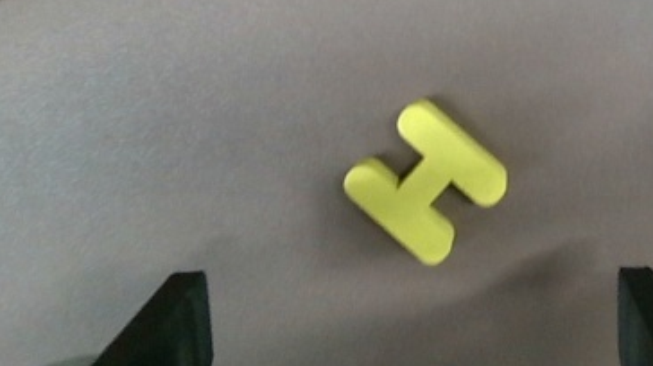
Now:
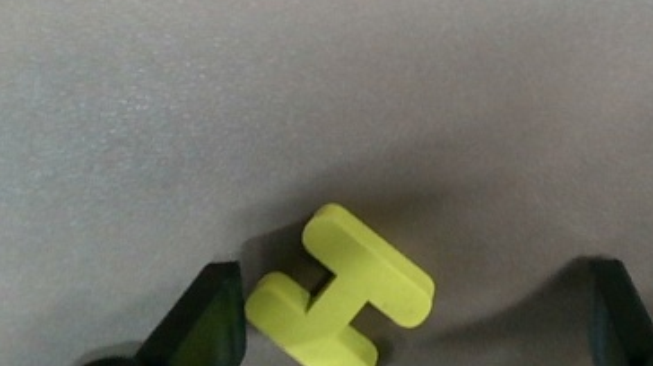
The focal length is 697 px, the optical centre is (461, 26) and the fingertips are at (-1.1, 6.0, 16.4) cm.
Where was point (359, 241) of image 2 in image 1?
[445, 130]
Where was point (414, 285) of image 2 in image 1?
[491, 169]
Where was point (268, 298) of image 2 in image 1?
[364, 178]
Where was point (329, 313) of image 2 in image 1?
[417, 190]
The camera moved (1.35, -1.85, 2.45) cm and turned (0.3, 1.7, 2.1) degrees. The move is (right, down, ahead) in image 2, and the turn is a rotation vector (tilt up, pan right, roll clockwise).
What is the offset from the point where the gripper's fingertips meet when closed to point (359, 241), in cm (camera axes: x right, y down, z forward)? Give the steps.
In image 1: (445, 130)
Lens distortion: small
Without the rotation = (445, 130) rotated by (-0.3, -1.7, -2.1) degrees = (428, 135)
Shift in y = 135 - 241 = -106 px
Pixels from centre = 135 - 26 = 109 px
Depth = (focal length * move down - pixels from centre * move ahead) / shift = (697 * (-1.85) - 109 * 2.45) / (-106) = (-1289.45 - 267.05) / (-106) = -1556.5 / (-106) = 14.7 cm
Right of the camera = (x - centre x) * depth / focal length = (359 - 461) * 14.7 / 697 = -2.2 cm
Down from the camera = (y - centre y) * depth / focal length = (241 - 26) * 14.7 / 697 = 4.5 cm
Offset = (right, down, depth) - fingertips = (-2.2, 4.5, 14.7) - (-1.1, 6.0, 16.4) = (-1.1, -1.5, -1.7) cm
Between the fingers? maybe
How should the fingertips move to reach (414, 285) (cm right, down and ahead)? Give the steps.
In image 1: (491, 169)
Lens distortion: small
Without the rotation = (491, 169) rotated by (-0.3, -1.7, -2.1) degrees = (476, 172)
Shift in y = 172 - 285 = -113 px
Pixels from centre = 172 - 26 = 146 px
Depth = (focal length * move down - pixels from centre * move ahead) / shift = (697 * (-1.85) - 146 * 2.45) / (-113) = (-1289.45 - 357.7) / (-113) = -1647.15 / (-113) = 14.6 cm
Right of the camera = (x - centre x) * depth / focal length = (414 - 461) * 14.6 / 697 = -1.0 cm
Down from the camera = (y - centre y) * depth / focal length = (285 - 26) * 14.6 / 697 = 5.4 cm
Offset = (right, down, depth) - fingertips = (-1.0, 5.4, 14.6) - (-1.1, 6.0, 16.4) = (0.1, -0.6, -1.8) cm
Between the fingers? yes
